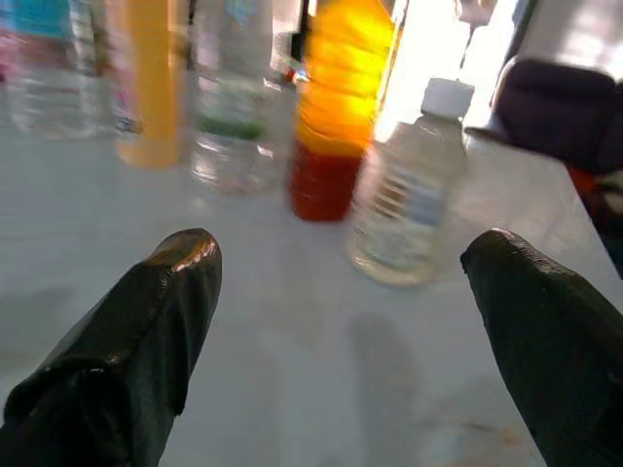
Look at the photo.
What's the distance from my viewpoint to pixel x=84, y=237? about 0.246 m
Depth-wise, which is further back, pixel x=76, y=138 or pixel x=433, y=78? pixel x=76, y=138
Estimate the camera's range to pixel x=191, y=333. about 0.081 m
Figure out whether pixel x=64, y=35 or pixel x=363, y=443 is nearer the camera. pixel x=363, y=443
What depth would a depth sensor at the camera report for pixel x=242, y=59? about 0.291 m
